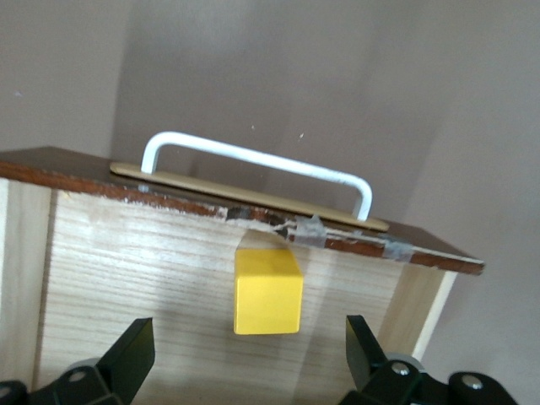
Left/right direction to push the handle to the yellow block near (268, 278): right.
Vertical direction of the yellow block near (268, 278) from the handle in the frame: down
